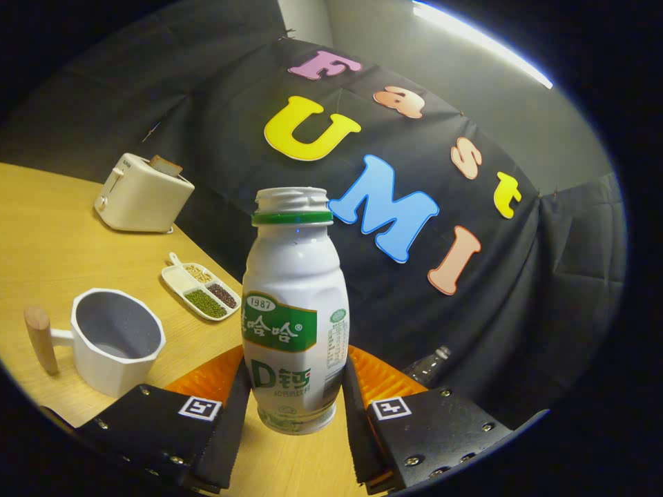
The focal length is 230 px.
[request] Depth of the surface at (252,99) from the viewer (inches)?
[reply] The surface at (252,99) has a depth from the camera of 31.7 inches.
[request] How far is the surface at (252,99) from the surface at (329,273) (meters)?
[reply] A string stretched from the surface at (252,99) to the surface at (329,273) would measure 1.146 meters.
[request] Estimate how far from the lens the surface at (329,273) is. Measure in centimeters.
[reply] From the viewpoint of this photo, the surface at (329,273) is 10.0 centimeters away.
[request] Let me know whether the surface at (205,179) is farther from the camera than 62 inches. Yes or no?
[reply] No.
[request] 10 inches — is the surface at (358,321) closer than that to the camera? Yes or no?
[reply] No.
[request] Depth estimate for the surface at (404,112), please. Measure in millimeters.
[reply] The distance from the camera to the surface at (404,112) is 853 millimeters.
